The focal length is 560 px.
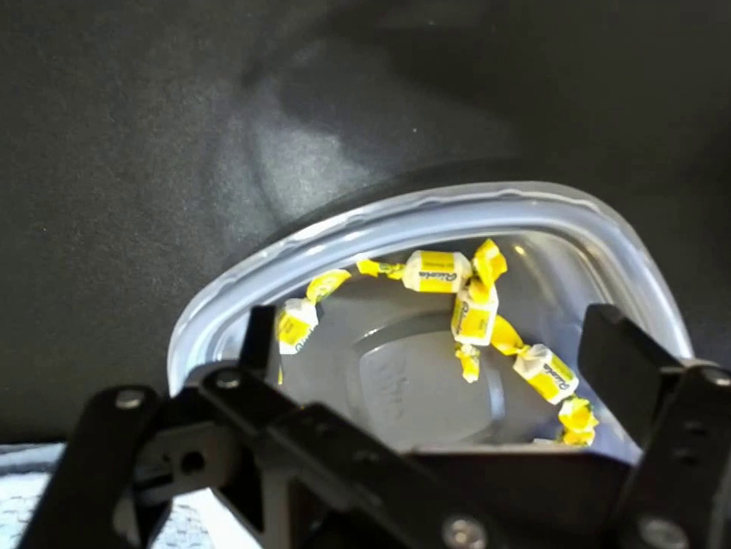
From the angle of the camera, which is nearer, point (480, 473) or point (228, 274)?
point (480, 473)

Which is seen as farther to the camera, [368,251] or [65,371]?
[65,371]

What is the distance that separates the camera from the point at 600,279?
215 mm

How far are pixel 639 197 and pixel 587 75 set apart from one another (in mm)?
51

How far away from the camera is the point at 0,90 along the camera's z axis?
0.220 meters

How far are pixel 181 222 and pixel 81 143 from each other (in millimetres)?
52

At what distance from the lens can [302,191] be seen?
22.7 cm

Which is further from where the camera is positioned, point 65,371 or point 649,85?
point 65,371

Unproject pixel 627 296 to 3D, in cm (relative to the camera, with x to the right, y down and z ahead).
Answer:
(9.5, 0.8, 21.0)

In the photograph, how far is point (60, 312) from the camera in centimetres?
24.3

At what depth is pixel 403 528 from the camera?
0.071 meters

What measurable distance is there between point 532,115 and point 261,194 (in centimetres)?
11.0

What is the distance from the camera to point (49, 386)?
252 millimetres

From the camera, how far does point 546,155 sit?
221 millimetres

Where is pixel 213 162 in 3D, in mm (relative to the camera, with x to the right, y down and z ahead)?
(-62, -46, 225)

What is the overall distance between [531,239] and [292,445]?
0.517 ft

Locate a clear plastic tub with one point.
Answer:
[528,203]

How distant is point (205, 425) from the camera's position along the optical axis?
110mm
